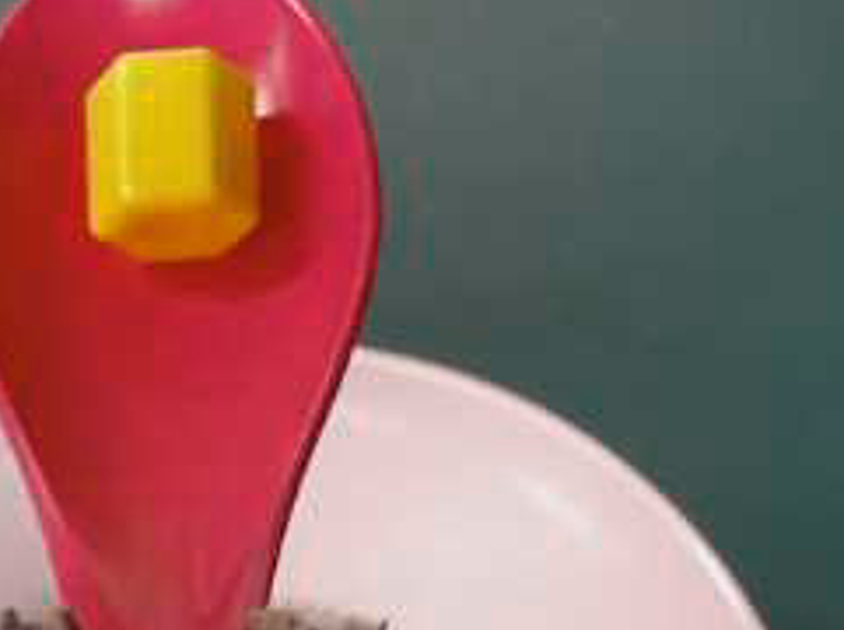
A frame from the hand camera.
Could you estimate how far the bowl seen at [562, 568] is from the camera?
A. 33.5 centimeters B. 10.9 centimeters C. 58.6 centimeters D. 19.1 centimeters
A.
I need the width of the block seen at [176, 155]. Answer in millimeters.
11 millimeters.
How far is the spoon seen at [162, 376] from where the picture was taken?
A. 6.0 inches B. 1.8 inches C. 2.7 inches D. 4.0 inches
A.
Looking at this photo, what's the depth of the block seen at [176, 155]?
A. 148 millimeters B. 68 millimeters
A.
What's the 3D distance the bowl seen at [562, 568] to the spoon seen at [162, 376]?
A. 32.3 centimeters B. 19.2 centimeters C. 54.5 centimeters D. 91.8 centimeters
B.
